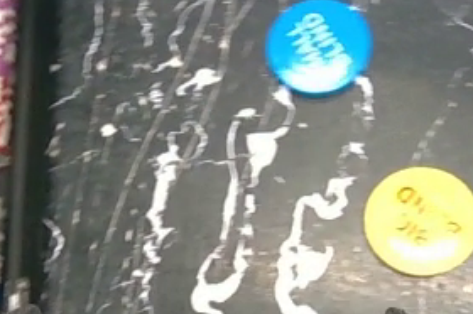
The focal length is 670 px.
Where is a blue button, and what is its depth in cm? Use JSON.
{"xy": [320, 46], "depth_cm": 32.3}
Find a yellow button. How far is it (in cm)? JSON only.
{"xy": [423, 221], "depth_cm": 30.1}
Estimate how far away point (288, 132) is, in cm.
32.5
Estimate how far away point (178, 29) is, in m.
0.34
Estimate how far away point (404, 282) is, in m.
0.30
